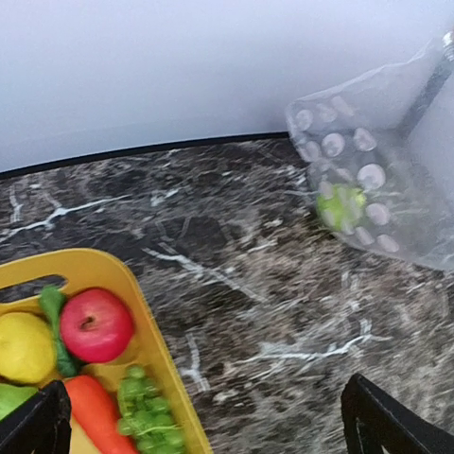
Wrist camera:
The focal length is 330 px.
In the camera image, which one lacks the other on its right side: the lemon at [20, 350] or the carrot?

the carrot

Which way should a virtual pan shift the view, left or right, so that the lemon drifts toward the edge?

right

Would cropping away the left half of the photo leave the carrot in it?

no

